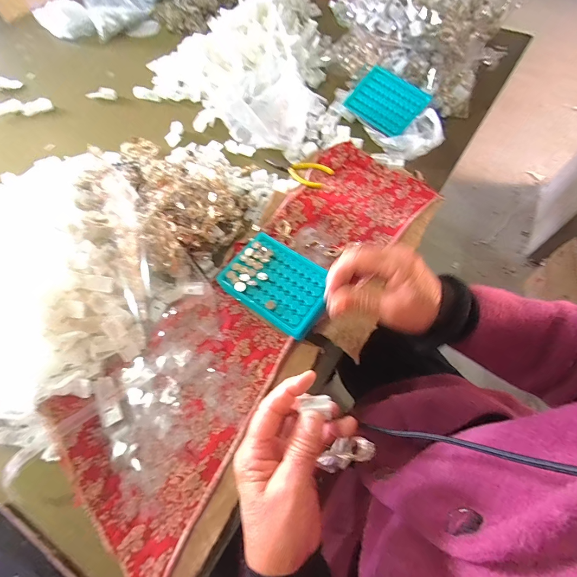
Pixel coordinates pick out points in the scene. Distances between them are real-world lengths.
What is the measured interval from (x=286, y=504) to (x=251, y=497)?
0.092ft

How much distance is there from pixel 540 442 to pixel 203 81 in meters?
0.77

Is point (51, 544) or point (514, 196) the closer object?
point (51, 544)

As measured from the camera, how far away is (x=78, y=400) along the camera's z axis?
34.8cm

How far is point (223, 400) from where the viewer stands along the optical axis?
365 mm

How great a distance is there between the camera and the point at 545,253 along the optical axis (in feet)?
3.81

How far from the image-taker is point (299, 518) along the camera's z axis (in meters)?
0.22

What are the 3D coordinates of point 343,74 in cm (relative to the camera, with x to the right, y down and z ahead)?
(11.2, -43.8, 63.8)

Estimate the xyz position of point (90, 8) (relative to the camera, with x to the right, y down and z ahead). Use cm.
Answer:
(-48.1, -67.9, 75.8)

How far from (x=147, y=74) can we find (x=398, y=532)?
924 millimetres

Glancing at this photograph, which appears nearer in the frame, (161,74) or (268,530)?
(268,530)

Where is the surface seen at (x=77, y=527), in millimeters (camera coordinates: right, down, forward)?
(-220, 250, 326)

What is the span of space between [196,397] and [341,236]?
0.30 metres

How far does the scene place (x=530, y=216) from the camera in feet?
4.41

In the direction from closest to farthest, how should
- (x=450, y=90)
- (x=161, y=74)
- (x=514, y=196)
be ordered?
(x=450, y=90)
(x=161, y=74)
(x=514, y=196)

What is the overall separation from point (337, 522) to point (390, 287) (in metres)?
0.30

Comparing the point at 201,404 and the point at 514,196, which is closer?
the point at 201,404

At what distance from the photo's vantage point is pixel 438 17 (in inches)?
20.20

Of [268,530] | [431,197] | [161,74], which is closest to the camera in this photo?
[268,530]

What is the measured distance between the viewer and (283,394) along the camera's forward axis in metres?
0.26

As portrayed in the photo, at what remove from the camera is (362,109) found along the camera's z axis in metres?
0.58

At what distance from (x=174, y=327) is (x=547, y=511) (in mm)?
380

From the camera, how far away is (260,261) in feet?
1.37
